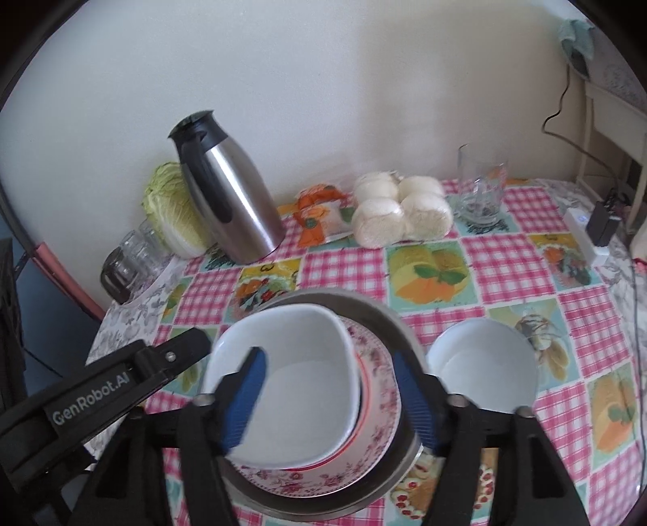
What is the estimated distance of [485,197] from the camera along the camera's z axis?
0.296m

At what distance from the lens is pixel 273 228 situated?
42.2cm

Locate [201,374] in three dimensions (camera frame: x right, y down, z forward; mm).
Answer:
(-182, 128, 309)

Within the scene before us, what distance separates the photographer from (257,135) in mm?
430

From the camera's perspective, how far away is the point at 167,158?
1.484ft

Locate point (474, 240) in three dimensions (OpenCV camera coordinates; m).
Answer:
(0.221, -0.068, 0.325)

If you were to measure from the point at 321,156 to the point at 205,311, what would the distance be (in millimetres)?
377

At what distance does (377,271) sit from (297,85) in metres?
0.370

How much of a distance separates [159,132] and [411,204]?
22.40 inches

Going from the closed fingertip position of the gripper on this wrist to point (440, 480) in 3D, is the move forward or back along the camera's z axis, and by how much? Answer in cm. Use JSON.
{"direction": "back", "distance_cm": 8.7}

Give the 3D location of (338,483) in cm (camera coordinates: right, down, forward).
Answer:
(0.8, 15.2, 14.7)

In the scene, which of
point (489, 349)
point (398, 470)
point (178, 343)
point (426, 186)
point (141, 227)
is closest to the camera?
point (178, 343)

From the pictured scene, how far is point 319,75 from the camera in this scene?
0.331 m

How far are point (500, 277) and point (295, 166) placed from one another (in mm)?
442

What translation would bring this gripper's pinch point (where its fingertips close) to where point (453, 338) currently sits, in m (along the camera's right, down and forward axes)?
(0.116, 0.013, 0.078)

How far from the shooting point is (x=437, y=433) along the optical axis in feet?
0.207

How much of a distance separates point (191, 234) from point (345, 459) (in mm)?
452

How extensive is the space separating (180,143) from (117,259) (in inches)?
15.40

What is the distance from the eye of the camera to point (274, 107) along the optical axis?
382 mm

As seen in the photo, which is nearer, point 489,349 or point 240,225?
point 489,349

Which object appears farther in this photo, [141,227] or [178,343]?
[141,227]

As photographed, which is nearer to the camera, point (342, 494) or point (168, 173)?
point (342, 494)

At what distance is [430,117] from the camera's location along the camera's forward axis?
375 mm

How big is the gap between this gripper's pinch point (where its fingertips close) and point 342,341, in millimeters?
22

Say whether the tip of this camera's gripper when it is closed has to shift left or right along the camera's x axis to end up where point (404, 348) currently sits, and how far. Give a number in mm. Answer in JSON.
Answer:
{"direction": "right", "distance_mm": 66}

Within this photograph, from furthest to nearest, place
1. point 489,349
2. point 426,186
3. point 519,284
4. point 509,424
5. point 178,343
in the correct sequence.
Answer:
point 426,186 → point 519,284 → point 489,349 → point 178,343 → point 509,424

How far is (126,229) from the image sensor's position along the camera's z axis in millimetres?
626
